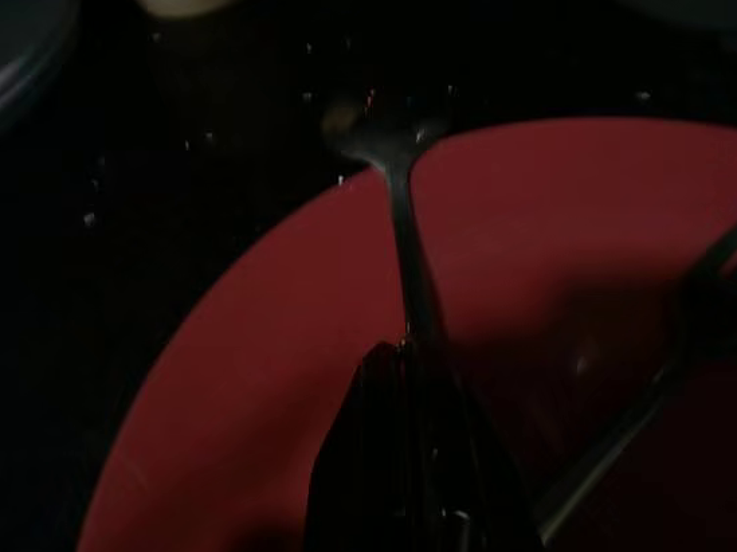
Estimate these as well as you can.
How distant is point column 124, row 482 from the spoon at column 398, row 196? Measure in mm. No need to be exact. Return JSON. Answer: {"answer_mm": 90}
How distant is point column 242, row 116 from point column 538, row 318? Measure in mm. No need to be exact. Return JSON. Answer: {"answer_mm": 132}
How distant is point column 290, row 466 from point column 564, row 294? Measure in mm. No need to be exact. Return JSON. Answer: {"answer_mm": 75}
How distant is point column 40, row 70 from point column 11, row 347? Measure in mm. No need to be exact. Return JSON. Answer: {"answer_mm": 123}
